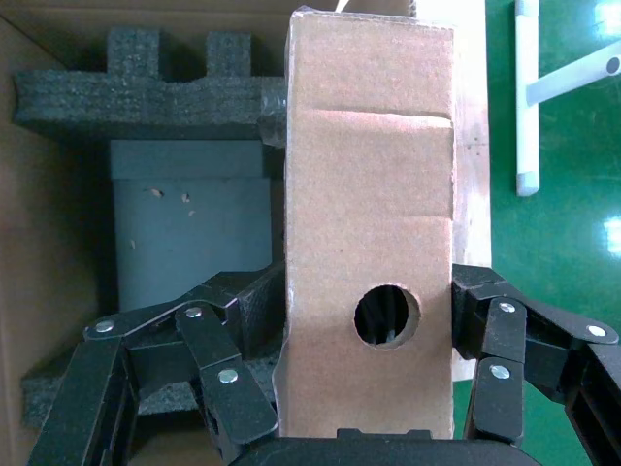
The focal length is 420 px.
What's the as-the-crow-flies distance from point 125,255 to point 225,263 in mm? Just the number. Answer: 102
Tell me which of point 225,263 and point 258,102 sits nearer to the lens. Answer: point 258,102
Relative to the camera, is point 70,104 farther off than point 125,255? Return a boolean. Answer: false
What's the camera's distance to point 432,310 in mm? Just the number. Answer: 129
